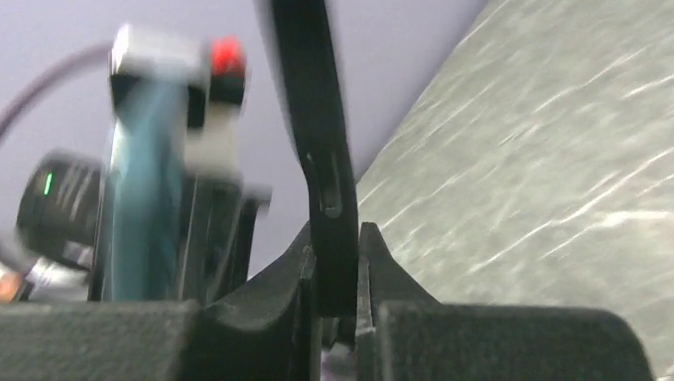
How much distance separates the camera from pixel (532, 280)? Reply in plain English. The z-distance from the camera to pixel (532, 280) is 16.7 in.
How much distance separates the camera from pixel (573, 105)? Reply in plain English. The z-distance from the camera to pixel (573, 105) is 18.0 in.
How much distance separates the camera from pixel (488, 57)? Reply in plain English. The z-distance from the camera to pixel (488, 57) is 23.6 in.
How much distance separates the camera from pixel (372, 249)? Reply in plain English. The z-distance from the camera to pixel (372, 249) is 4.4 in.
How much distance separates the camera from pixel (46, 90)? Reply in plain English. The z-distance from the camera to pixel (46, 90) is 23.5 in.
How much distance separates the camera from pixel (500, 253)? Reply in plain English. The z-distance from the camera to pixel (500, 253) is 18.4 in.
